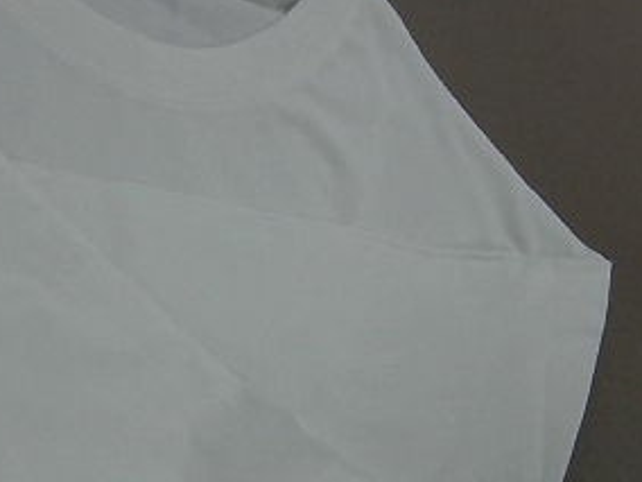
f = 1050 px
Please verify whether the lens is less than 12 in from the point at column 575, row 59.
no

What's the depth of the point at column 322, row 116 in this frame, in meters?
0.436 m

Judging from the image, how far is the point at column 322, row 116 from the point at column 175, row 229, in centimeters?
9.6 cm

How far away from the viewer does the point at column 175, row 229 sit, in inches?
14.6 in

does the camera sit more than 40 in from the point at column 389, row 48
no

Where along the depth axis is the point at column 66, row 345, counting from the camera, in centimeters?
32.8 cm

